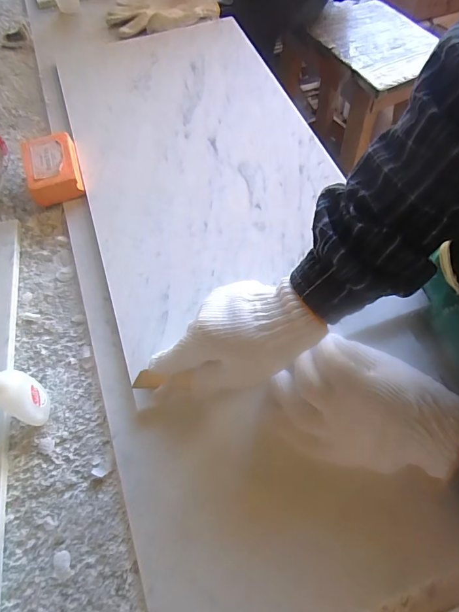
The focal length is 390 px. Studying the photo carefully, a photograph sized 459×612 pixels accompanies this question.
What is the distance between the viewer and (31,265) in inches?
18.04

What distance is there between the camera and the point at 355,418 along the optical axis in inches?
11.48

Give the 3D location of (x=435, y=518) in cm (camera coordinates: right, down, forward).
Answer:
(16.7, 17.3, 30.3)

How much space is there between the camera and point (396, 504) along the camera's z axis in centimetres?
31.2

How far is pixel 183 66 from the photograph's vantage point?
59.7 centimetres

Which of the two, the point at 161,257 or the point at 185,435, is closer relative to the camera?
the point at 185,435

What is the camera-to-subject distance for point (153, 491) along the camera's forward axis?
33.1 cm

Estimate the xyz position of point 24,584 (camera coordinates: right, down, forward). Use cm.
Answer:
(-16.0, 21.9, 30.9)

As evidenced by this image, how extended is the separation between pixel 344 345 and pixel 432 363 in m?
0.102

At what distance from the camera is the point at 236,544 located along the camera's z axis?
0.312 m

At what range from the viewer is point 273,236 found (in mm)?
431

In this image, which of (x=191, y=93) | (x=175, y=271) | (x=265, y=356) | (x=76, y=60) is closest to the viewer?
(x=265, y=356)

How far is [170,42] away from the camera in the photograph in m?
0.631

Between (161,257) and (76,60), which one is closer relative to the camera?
(161,257)

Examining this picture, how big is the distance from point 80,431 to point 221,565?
17.0 cm

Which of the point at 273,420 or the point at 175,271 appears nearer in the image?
the point at 273,420

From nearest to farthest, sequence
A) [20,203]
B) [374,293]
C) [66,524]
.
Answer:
1. [374,293]
2. [66,524]
3. [20,203]

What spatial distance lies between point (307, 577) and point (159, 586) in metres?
0.114

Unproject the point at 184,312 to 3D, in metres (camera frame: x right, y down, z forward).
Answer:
(-0.044, 0.007, 0.389)

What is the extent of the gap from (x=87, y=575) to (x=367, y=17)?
1.259 meters

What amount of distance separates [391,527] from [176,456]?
188 millimetres

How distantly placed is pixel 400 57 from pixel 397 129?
2.743 feet

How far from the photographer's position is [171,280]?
0.411 meters
